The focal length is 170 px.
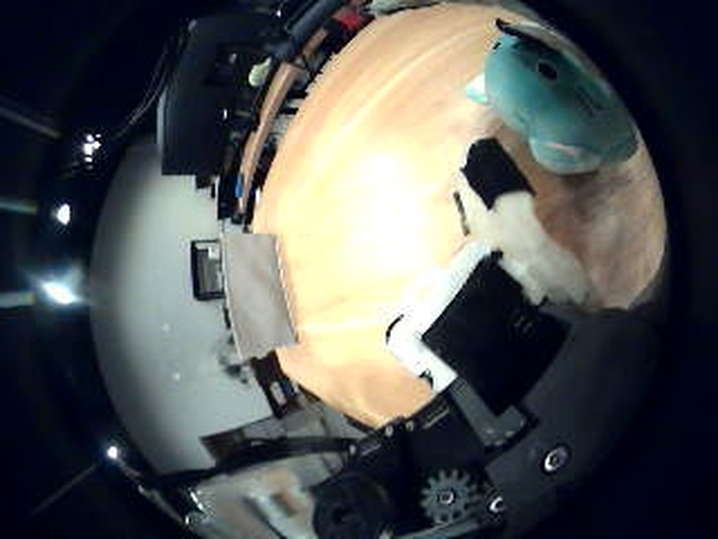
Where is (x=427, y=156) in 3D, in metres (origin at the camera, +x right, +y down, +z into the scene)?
(0.066, -0.106, 0.139)

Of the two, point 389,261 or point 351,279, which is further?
point 351,279

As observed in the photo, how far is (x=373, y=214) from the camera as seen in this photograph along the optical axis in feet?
0.650

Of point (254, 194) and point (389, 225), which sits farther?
point (254, 194)

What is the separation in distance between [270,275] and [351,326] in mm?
303

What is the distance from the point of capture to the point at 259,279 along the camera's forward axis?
411mm

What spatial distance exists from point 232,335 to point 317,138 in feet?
9.129

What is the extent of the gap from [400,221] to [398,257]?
3.8 cm

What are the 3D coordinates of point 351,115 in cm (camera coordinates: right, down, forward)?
(-1.2, -23.0, 20.6)

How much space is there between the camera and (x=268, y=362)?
2060mm

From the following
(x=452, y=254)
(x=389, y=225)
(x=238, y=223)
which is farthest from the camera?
(x=238, y=223)

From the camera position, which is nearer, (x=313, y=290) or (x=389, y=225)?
(x=389, y=225)

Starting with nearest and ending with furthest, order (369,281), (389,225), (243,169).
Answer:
(389,225)
(369,281)
(243,169)

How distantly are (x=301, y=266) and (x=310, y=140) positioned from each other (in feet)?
0.896

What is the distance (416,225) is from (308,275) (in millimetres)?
250

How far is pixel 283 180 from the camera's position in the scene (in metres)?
0.414

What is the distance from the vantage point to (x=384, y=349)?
206 mm

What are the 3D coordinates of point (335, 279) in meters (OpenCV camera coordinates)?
(-0.037, 0.023, 0.270)

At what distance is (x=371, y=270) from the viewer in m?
0.211

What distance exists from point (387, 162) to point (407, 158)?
0.089 ft

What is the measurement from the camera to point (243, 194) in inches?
26.20

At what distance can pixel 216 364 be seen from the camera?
1710 mm

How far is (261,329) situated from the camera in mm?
379
